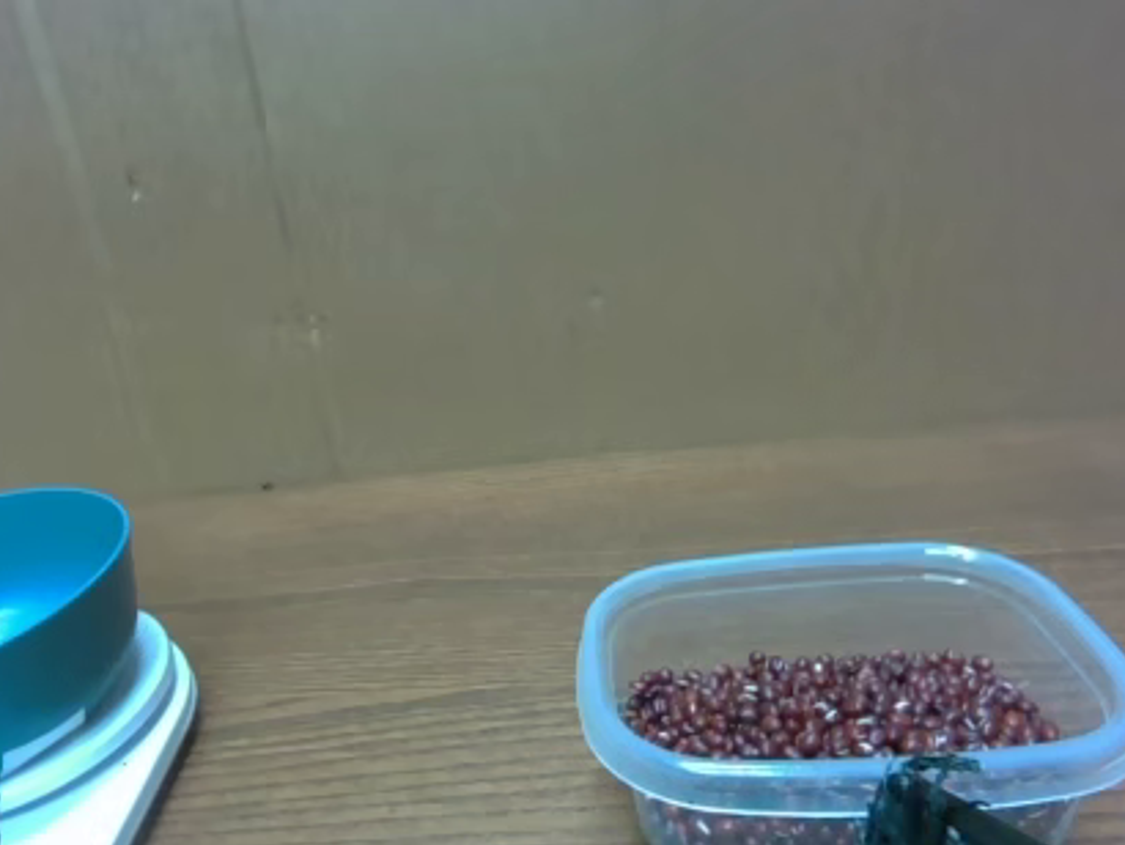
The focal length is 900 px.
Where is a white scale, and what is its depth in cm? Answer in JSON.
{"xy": [86, 777], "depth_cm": 35.6}
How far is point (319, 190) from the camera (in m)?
0.566
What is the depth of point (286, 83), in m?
0.539
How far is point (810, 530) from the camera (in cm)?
48.7
